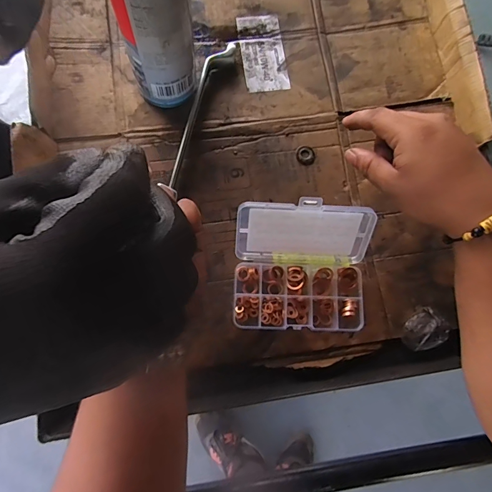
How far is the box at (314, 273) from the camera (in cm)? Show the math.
Edges: (236, 224), (376, 224)
Physical size ≈ 13.5 cm
Size in the image = 376 - 236 = 140 px
Focal length ≈ 360 px
Distance from the camera = focal length · physical size / size in the image = 360 · 13.5 / 140 = 34.7 cm
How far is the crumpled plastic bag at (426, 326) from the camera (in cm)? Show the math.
Edges: (441, 315), (408, 348)
Physical size ≈ 4.7 cm
Size in the image = √((441 - 408)² + (348 - 315)²) = 47 px
Distance from the camera = focal length · physical size / size in the image = 360 · 4.7 / 47 = 36.0 cm
